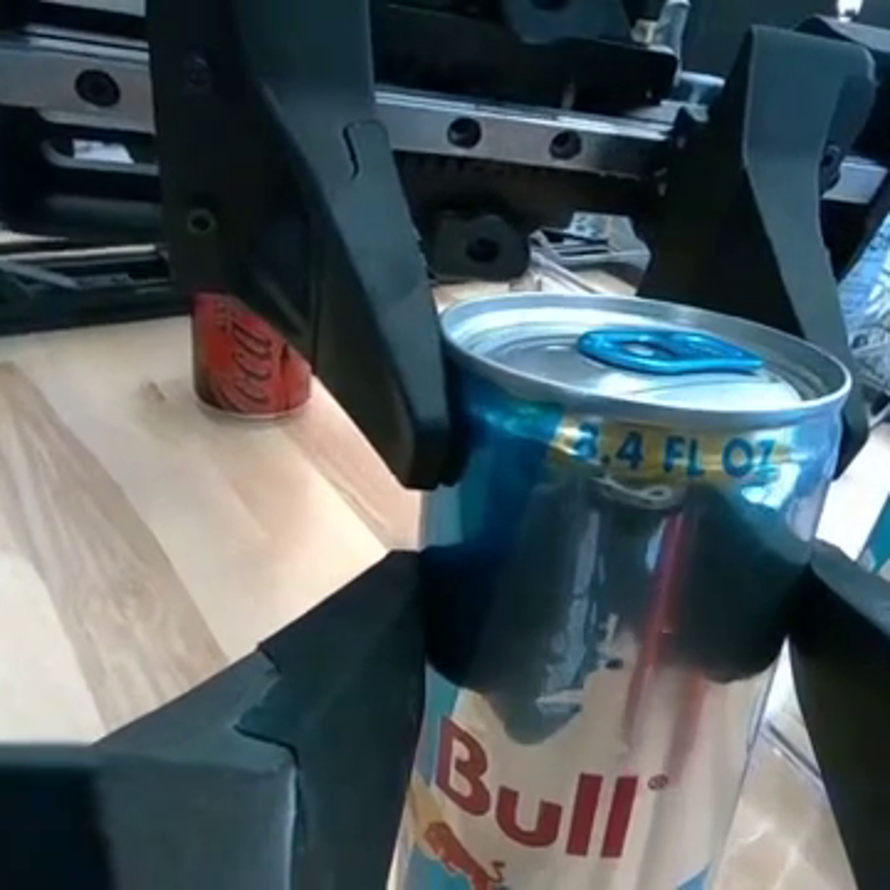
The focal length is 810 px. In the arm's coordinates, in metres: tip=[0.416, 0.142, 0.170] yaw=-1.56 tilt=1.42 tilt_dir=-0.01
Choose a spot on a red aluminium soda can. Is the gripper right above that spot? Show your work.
Red aluminium soda can: at (248, 369)
Spot straight below the gripper: (590, 585)
Error right in the picture ≈ -0.139 m
Error up in the picture ≈ 0.312 m
Picture right, in the arm's axes = (cos(yaw), sin(yaw)) = (cos(-1.56), sin(-1.56)) = (0.011, -1.000)
Picture up, in the arm's axes = (-sin(yaw), cos(yaw)) = (1.000, 0.011)
Move = error right × picture right + error up × picture up = -0.139 × (0.011, -1.000) + 0.312 × (1.000, 0.011) = (0.310, 0.142) m
New position = tip + move = (0.416, 0.142) + (0.310, 0.142) = (0.726, 0.284) m
Length of the move = √(0.310² + 0.142²) = 0.341 m
Lined up (within 0.02 m)? 0.341 ≥ 0.02, so no
